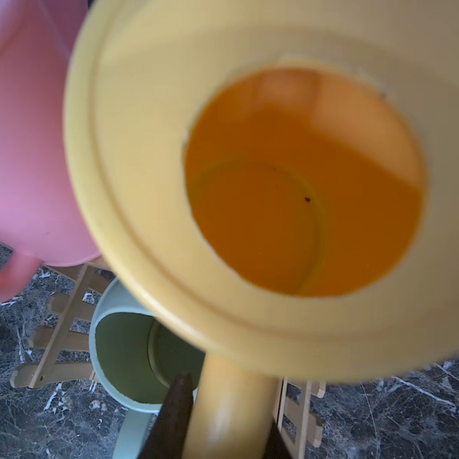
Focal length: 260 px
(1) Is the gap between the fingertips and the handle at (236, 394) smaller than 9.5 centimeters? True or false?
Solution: true
